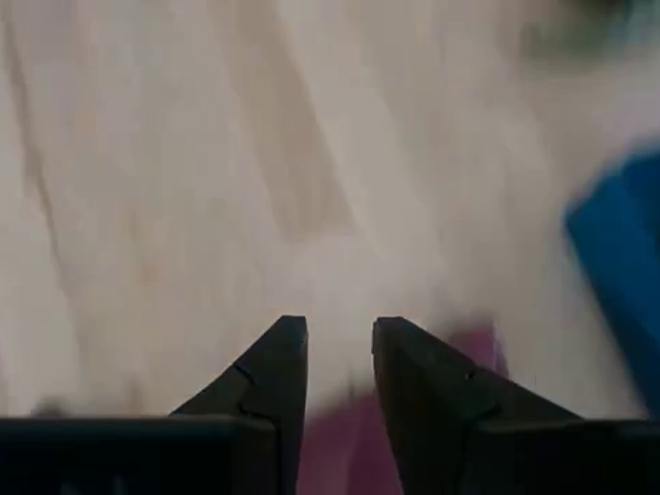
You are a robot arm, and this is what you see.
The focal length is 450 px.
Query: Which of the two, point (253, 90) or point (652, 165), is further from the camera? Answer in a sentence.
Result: Point (253, 90) is the farther one.
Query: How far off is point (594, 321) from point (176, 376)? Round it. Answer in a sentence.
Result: The distance is about 26 centimetres.
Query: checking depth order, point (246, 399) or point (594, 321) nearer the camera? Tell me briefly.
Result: Should be point (246, 399).
